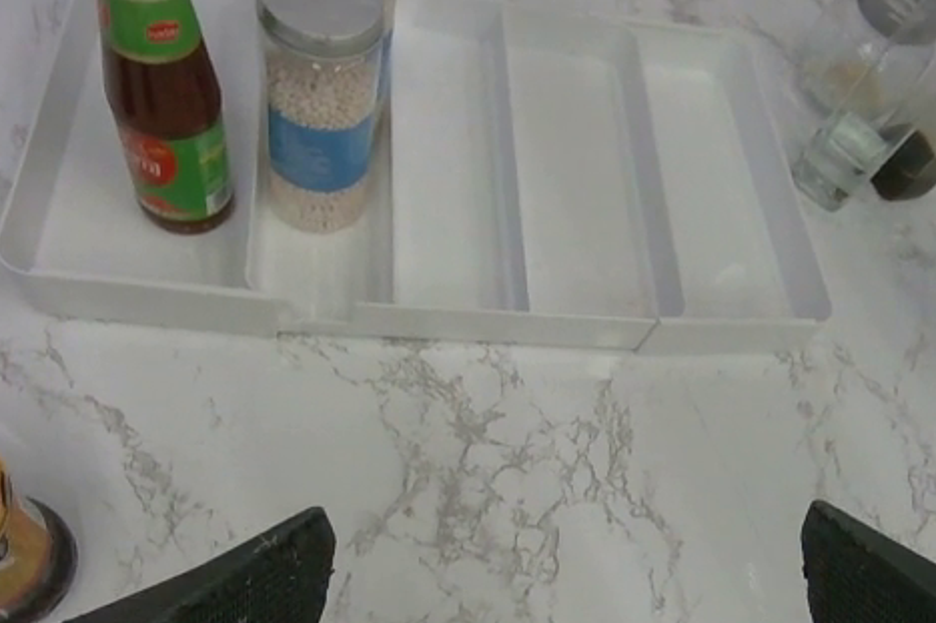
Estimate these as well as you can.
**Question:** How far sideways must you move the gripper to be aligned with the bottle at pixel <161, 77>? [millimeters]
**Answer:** left 189 millimeters

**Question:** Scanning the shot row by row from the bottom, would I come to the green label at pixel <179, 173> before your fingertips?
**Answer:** nope

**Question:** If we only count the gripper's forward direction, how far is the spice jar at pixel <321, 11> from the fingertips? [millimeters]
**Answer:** 296 millimeters

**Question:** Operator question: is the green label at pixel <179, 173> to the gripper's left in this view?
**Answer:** yep

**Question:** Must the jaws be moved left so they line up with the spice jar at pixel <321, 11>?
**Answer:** yep

